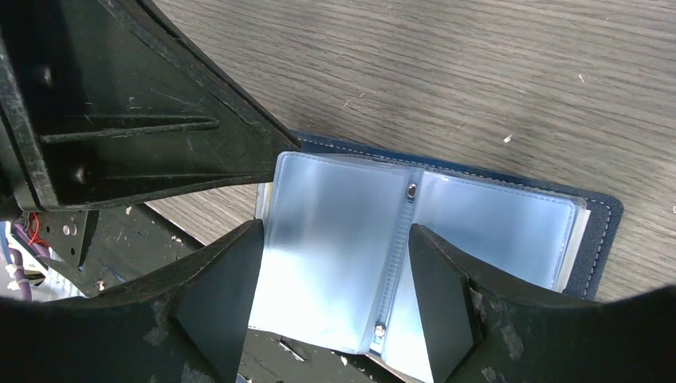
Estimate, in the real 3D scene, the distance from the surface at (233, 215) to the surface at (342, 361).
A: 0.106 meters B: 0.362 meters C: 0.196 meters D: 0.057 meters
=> A
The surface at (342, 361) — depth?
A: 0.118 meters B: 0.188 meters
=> B
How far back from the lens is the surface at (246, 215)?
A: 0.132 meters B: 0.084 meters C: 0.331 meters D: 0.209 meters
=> D
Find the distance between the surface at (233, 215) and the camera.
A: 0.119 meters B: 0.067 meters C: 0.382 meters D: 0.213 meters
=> D
